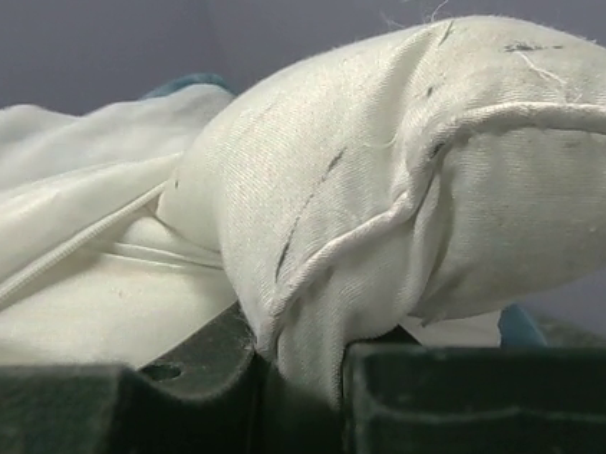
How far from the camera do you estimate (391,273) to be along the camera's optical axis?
0.288 ft

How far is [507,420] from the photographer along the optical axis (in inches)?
1.40

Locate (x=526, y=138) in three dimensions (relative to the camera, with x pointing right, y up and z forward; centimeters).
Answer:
(3.4, 1.3, 8.3)

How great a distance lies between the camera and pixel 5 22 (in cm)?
56.1

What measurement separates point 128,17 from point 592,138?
67.0 cm

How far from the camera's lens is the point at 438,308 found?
99 millimetres

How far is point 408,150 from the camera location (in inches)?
3.39

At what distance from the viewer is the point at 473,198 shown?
86 millimetres

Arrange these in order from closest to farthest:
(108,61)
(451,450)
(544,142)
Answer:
(451,450), (544,142), (108,61)

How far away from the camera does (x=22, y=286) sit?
6.37 inches

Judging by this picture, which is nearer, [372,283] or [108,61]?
[372,283]

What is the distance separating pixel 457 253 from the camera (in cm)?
9.0

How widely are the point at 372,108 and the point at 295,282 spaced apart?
1.18 inches

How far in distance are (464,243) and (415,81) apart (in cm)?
2.8

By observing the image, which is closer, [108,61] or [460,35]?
[460,35]

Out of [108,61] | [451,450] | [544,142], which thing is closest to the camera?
[451,450]

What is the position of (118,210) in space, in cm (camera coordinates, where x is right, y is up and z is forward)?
(-5.3, 0.5, 16.5)

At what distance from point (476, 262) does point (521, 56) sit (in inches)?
1.33

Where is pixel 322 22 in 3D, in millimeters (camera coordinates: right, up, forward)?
(23, 235, 639)

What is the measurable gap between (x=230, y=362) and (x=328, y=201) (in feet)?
0.09

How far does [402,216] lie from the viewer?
85mm

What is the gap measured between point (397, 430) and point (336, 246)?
50 millimetres

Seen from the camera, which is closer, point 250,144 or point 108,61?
point 250,144
